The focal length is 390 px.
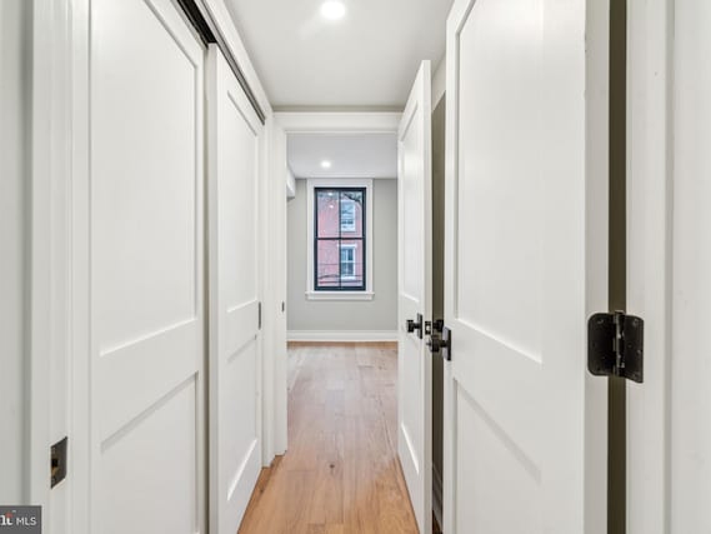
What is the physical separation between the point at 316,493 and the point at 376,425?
35.6 inches

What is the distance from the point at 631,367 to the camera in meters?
0.54

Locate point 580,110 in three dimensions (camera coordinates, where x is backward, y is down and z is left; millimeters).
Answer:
(-574, -232, -334)

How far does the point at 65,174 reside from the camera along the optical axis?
0.63 metres

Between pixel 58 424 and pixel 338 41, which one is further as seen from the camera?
pixel 338 41

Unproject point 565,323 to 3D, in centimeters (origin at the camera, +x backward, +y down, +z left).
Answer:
(-61, 9, -33)

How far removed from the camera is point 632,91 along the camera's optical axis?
1.83ft

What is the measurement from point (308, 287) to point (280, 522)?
4297 mm

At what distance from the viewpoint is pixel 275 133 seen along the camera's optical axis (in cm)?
238

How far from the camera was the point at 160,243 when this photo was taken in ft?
3.61

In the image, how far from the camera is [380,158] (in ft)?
15.4

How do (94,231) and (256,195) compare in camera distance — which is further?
(256,195)

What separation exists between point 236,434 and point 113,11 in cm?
158

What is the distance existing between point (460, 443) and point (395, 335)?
16.0ft

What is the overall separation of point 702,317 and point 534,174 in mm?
368

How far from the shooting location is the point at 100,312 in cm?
80

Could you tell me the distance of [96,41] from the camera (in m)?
0.80

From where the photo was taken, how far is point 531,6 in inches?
29.1

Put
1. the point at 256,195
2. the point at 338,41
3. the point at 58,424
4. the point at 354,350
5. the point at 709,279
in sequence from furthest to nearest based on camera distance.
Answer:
the point at 354,350
the point at 256,195
the point at 338,41
the point at 58,424
the point at 709,279

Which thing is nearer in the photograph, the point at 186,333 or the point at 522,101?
the point at 522,101

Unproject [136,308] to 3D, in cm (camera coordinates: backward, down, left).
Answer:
(-97, 10, 55)

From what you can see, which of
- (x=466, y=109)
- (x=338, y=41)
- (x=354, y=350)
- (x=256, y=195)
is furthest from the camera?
(x=354, y=350)

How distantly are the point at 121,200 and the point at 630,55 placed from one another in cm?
102
